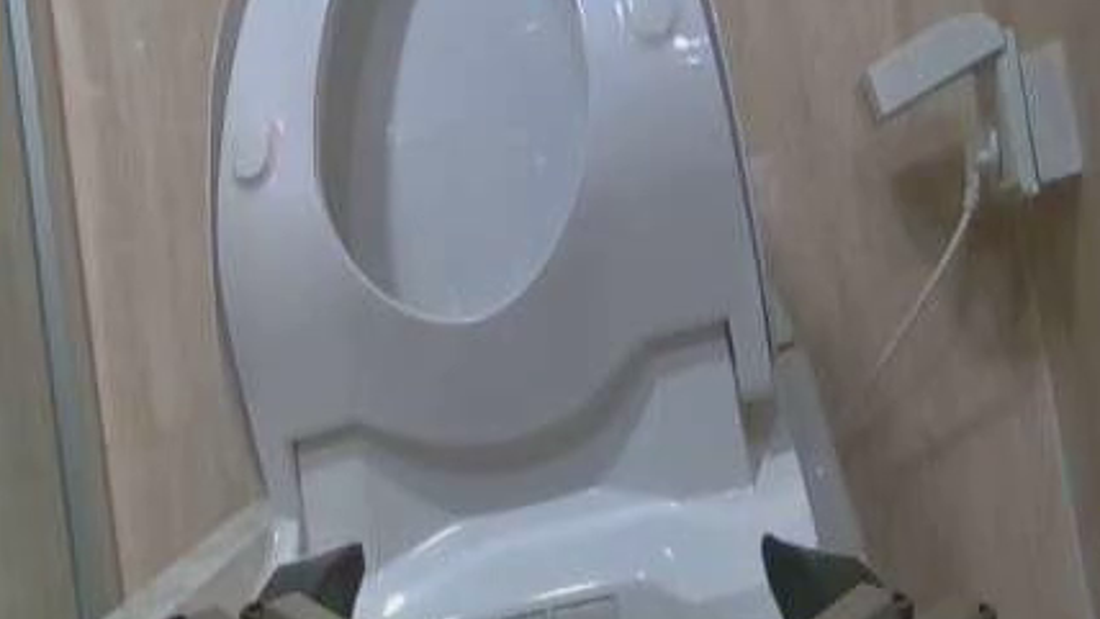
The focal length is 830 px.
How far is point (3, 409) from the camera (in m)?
0.96
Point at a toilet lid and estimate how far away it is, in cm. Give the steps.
Position in the image: (484, 199)
Edge pixels: (215, 153), (716, 37)
Size in the image = √((716 - 215)² + (153 - 37)²) = 514 px
True size ≈ 36.3 cm
Depth = focal length · true size / size in the image = 830 · 36.3 / 514 = 58.6 cm
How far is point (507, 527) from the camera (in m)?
0.55
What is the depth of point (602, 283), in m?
0.53
